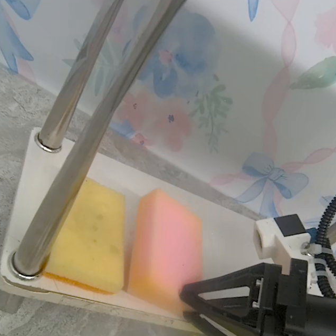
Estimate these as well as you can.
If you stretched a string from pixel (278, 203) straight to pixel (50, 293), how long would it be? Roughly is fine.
Roughly 23 in.

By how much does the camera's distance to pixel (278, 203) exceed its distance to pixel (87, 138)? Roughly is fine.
Roughly 22 in.

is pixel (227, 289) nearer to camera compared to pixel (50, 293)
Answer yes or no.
No.

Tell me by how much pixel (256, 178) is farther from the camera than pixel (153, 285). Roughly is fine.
Roughly 16 in.

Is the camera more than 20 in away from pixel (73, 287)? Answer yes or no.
No.

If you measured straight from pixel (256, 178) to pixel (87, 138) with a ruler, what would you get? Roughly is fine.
Roughly 22 in.

